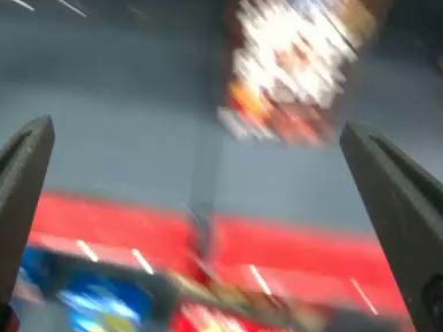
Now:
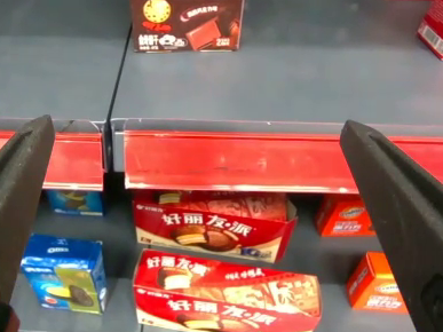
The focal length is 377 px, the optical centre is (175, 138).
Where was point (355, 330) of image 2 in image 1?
out of view
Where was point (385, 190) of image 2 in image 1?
on the gripper
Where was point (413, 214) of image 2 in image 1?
on the gripper
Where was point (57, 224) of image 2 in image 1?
hidden
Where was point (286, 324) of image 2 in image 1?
out of view
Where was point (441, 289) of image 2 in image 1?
on the gripper
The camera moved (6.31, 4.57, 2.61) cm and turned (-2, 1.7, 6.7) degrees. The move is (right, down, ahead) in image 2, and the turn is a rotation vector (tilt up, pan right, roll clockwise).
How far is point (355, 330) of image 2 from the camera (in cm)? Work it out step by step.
In image 1: out of view, so can't triangulate
Depth ≈ 54.8 cm
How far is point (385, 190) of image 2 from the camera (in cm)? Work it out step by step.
In image 1: it moves with the camera, so can't triangulate
Depth ≈ 9.7 cm
